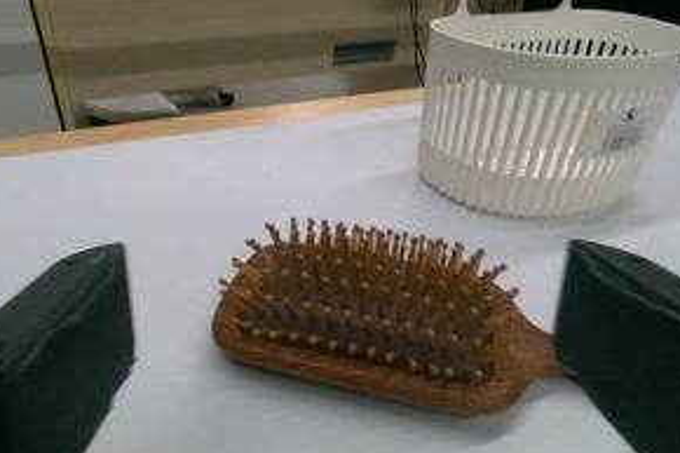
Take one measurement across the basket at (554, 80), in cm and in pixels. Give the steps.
Physical span ≈ 14.7 cm
Opposite edges: (429, 36), (649, 146)
Span in pixels = √((649 - 429)² + (146 - 36)²) = 246 px
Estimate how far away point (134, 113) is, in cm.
192.2
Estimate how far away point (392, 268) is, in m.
0.225
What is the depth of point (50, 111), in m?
1.325
